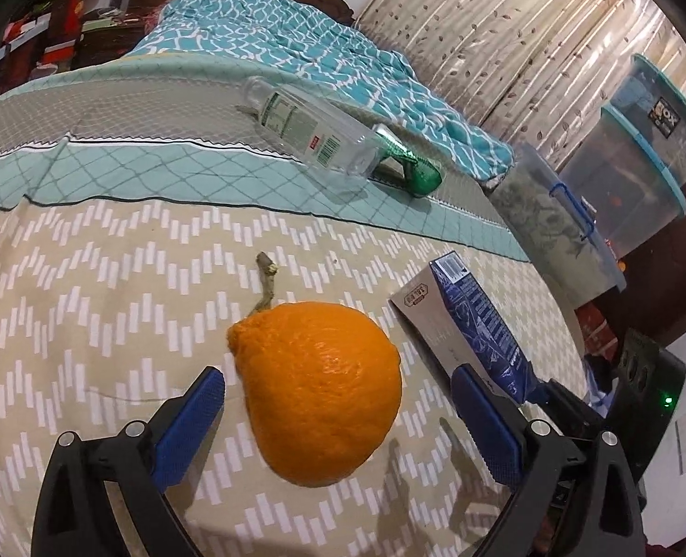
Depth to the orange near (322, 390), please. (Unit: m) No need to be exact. 0.10 metres
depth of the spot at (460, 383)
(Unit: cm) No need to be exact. 10 centimetres
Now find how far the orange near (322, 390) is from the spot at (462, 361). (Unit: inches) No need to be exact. 4 inches
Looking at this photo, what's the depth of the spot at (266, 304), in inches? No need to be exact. 6 inches
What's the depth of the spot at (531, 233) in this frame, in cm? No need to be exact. 64 centimetres
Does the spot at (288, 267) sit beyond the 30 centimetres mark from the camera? no
